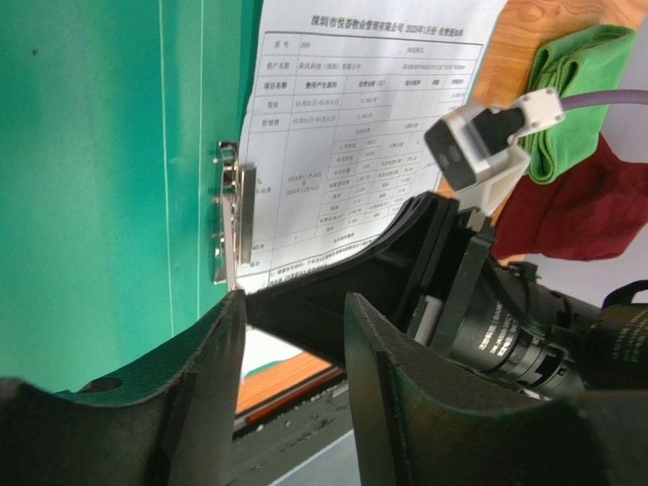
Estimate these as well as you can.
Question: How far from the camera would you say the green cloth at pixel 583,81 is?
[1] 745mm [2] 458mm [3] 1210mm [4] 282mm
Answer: [2]

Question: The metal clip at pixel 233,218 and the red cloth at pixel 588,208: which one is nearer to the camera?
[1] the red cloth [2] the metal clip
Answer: [2]

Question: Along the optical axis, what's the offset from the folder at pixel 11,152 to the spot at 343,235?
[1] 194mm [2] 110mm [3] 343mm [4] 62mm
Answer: [1]

